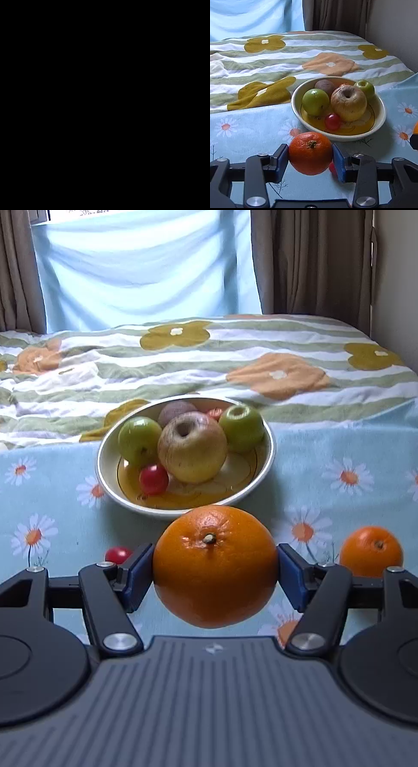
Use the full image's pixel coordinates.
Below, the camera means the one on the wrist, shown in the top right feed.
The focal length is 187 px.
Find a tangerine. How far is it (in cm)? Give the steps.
Location: (310, 153)
Edges: (310, 131), (310, 175)
Size in the image = 175 - 131 = 44 px
Real size ≈ 3.5 cm
Distance from the camera = focal length · real size / size in the image = 187 · 3.5 / 44 = 14.9 cm
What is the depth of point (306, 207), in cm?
6.2
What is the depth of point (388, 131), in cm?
36.8
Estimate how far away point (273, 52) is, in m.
1.033
